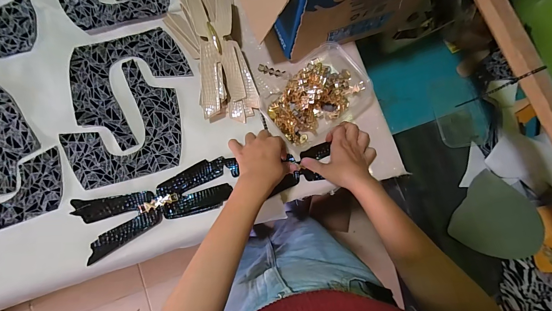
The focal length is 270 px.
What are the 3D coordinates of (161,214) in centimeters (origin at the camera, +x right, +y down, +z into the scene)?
(-18.2, 9.3, 43.5)

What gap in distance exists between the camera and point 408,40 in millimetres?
637

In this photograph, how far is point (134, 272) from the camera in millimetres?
1061

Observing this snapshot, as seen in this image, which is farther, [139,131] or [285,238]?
[285,238]

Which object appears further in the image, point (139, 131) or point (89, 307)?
point (89, 307)

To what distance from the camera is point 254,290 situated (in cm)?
36.2

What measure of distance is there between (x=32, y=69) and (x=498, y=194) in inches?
36.71

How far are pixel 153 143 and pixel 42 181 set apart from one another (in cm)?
17.3

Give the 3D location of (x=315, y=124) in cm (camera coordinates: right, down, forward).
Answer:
(7.0, -5.5, 48.9)

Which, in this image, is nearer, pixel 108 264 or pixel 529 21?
pixel 108 264

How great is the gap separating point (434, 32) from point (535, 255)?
0.538 m

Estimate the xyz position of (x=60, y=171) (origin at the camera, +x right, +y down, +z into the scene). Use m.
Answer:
(-0.343, 0.025, 0.436)

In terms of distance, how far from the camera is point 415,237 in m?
0.327

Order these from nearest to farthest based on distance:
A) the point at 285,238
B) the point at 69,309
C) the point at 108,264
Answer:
the point at 108,264
the point at 285,238
the point at 69,309

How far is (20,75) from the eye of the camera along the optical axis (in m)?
0.432

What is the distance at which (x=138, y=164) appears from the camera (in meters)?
0.447

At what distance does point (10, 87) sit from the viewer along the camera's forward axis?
0.428m

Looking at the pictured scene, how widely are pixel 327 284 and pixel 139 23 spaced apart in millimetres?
504

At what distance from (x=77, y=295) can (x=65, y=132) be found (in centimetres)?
90.3

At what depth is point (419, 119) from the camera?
0.640 meters

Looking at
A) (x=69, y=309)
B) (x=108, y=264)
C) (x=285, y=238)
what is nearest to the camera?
(x=108, y=264)

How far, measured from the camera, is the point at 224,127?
471mm

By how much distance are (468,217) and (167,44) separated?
30.29 inches
